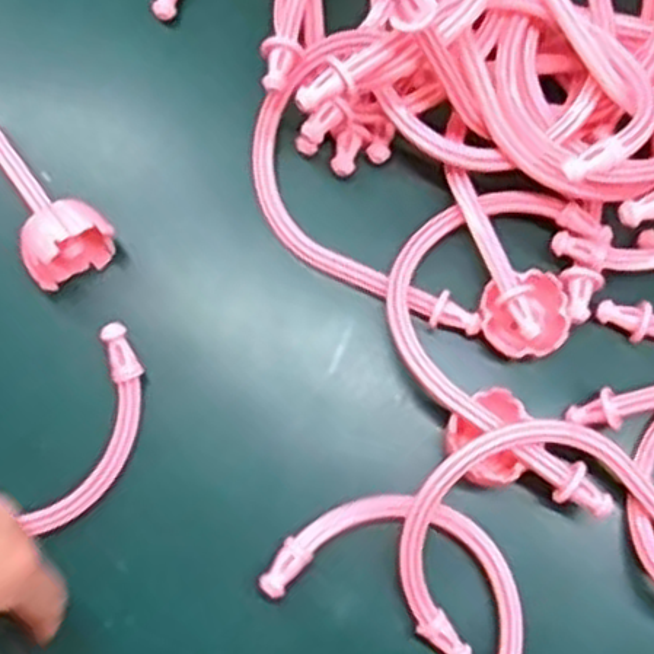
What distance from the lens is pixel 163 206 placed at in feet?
1.977

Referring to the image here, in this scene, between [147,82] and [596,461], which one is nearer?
[596,461]

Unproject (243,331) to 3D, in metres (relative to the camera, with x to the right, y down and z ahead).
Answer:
(-0.048, 0.002, 0.585)

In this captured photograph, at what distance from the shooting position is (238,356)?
1.911ft

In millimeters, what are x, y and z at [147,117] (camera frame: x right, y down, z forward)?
(-109, -128, 610)

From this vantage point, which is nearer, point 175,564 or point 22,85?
point 175,564

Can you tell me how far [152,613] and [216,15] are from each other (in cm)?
35.4

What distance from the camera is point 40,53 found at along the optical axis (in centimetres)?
61.5

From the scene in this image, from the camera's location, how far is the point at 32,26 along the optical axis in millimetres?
617

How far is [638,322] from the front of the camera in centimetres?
55.3

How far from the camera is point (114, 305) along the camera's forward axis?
0.585 m

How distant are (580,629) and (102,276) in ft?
1.123

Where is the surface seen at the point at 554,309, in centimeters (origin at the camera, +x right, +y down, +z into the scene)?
(12.7, -1.0, 54.9)

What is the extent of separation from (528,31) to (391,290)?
0.533ft

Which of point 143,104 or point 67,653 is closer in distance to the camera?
point 67,653

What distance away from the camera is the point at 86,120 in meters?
0.611

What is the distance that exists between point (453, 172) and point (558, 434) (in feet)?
0.518

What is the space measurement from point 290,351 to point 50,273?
0.140 meters

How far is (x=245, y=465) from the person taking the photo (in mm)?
568

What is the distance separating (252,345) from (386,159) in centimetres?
13.5

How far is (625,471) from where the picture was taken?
0.519 metres
